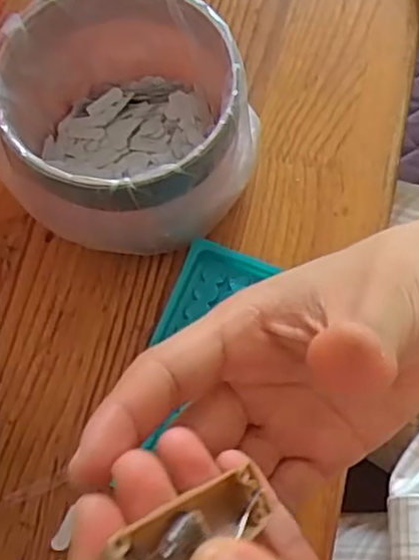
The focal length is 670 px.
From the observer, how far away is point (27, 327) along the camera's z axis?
35.9 cm

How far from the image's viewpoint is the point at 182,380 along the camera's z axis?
0.187 meters

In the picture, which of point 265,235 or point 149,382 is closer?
point 149,382

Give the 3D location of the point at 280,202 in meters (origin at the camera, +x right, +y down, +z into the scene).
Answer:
(0.040, -0.044, 0.380)

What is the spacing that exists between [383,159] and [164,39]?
0.141m

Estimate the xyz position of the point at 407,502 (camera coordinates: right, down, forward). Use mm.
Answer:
(101, 114, 340)

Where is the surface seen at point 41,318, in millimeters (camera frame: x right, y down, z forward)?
(-87, 20, 360)

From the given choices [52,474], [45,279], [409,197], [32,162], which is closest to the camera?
[32,162]

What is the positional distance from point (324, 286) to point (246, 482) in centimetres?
6.1

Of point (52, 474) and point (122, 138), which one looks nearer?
point (52, 474)

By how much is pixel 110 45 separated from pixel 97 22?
0.055 ft

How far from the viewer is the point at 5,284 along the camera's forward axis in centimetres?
37.0

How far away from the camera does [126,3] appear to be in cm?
34.0

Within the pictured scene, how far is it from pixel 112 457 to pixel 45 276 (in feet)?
0.713

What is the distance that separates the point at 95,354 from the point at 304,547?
19.5 cm

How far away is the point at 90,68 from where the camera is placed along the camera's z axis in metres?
0.372

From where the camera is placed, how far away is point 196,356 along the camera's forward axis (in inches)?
7.47

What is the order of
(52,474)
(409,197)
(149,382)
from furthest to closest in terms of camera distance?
(409,197), (52,474), (149,382)

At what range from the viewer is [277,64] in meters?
0.413

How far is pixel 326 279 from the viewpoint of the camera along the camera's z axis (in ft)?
0.654

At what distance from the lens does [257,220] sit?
0.378 meters

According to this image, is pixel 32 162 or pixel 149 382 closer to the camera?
pixel 149 382

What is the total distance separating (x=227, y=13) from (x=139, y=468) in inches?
13.55
